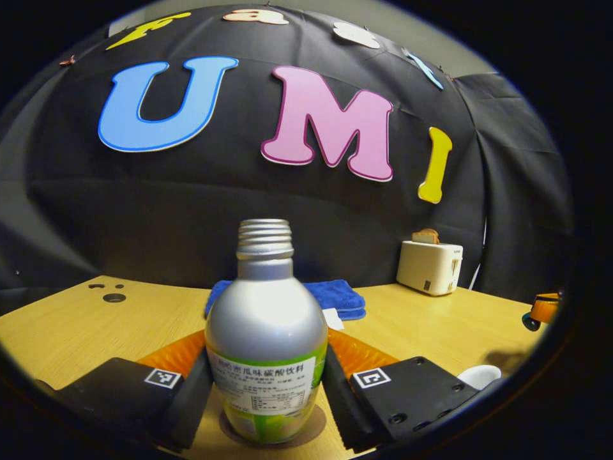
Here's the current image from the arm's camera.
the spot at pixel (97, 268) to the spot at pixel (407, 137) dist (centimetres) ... 89.1
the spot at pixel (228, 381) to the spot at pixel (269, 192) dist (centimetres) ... 35.0
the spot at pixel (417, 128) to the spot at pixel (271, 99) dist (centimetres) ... 43.1
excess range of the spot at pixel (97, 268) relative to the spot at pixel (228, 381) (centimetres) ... 21.8
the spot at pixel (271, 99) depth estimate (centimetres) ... 32.2
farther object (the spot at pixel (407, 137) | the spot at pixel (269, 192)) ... spot at pixel (407, 137)
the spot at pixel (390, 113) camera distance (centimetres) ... 42.3
